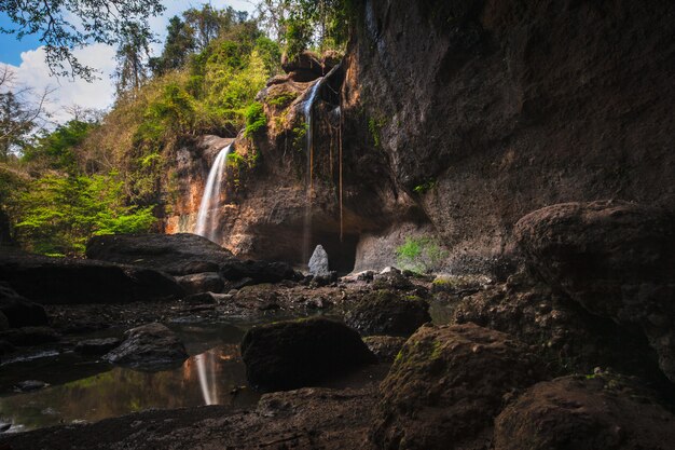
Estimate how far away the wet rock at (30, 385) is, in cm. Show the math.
Endpoints: (15, 387), (49, 384)
Physical size ≈ 29.9 cm
Apparent size = sqrt((49 - 15)^2 + (387 - 384)^2) = 34 px
Focal length ≈ 410 px
Depth = focal length * physical size / apparent size = 410 * 29.9 / 34 = 360.6 cm
